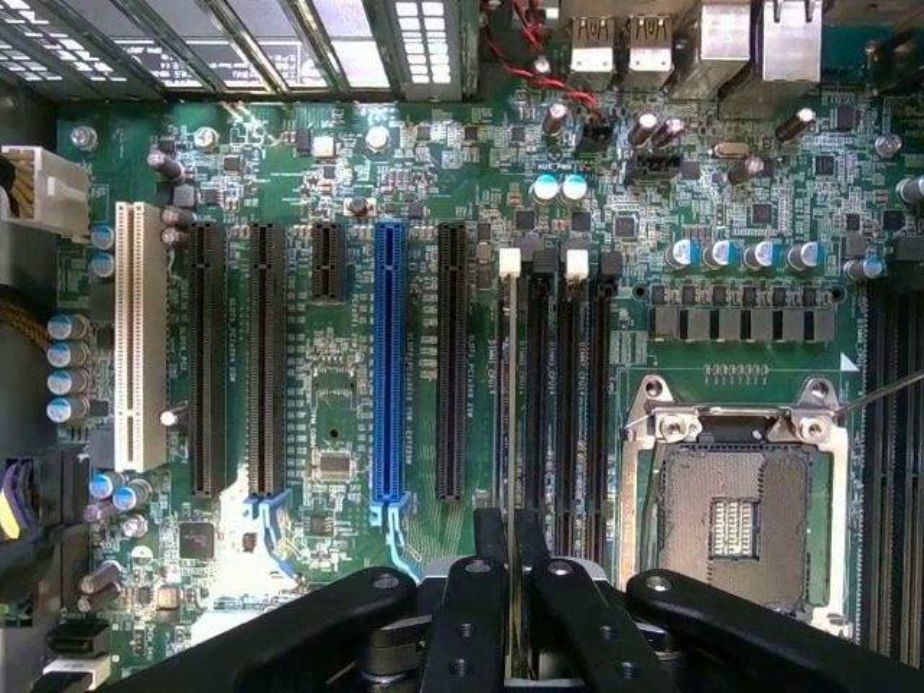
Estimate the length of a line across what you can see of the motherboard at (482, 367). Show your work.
Physical size ≈ 26.4 cm
Endpoints: (84, 388), (864, 347)
Apparent size = √((864 - 84)² + (388 - 347)²) = 781 px
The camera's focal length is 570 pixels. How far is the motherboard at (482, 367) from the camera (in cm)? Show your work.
Distance = focal length × physical size / apparent size = 570 × 26.4 / 781 = 19.3 cm
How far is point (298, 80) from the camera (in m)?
0.181
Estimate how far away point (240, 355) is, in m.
0.192
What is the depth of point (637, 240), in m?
0.190
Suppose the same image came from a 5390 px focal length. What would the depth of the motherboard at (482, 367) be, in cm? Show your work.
Distance = focal length × physical size / apparent size = 5390 × 26.4 / 781 = 182.2 cm
